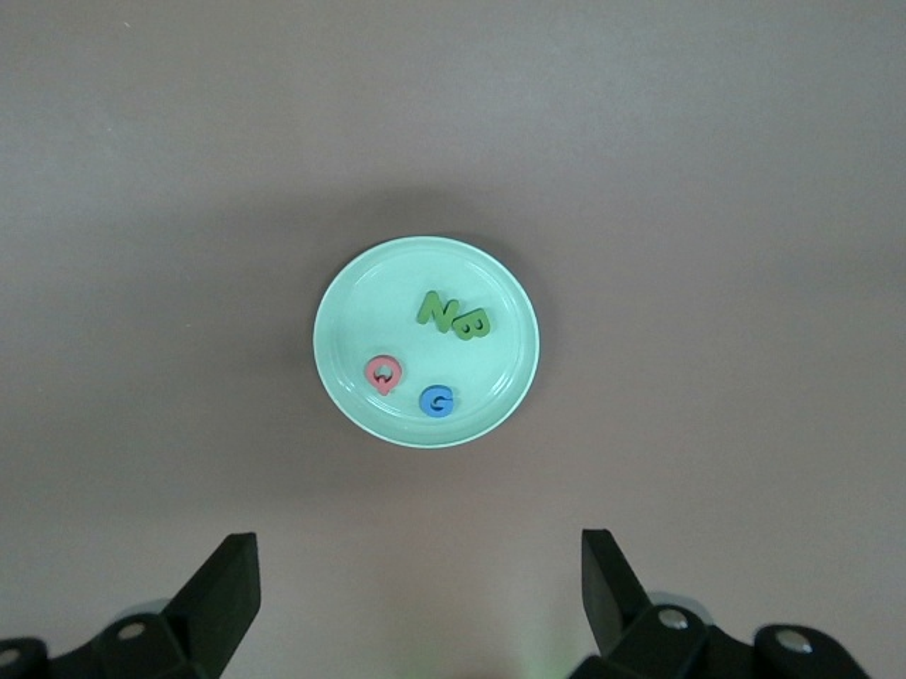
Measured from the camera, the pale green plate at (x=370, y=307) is 0.492 m away.
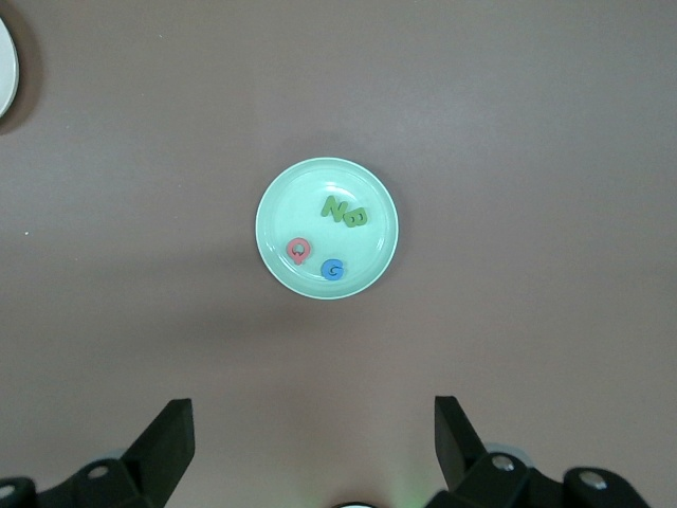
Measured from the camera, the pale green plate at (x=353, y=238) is 0.590 m away.
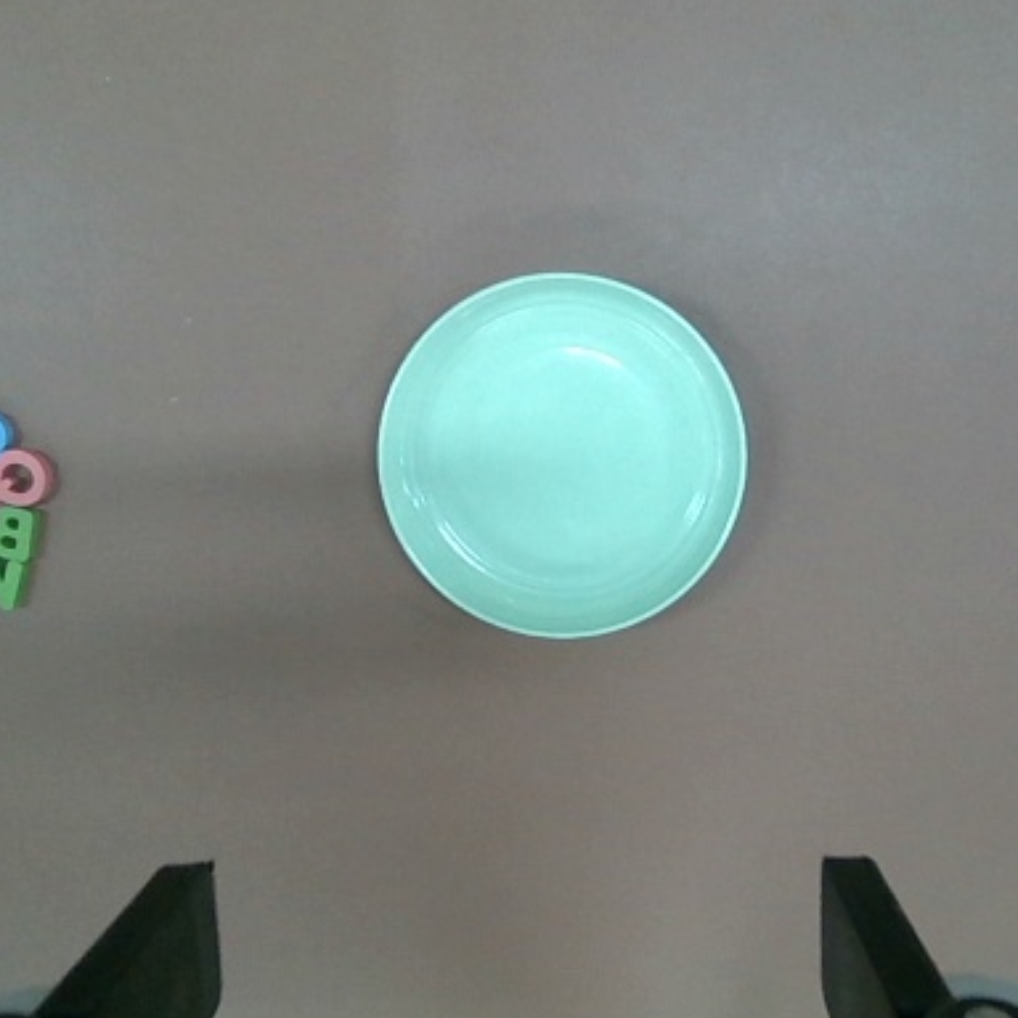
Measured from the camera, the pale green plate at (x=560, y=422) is 0.569 m away.
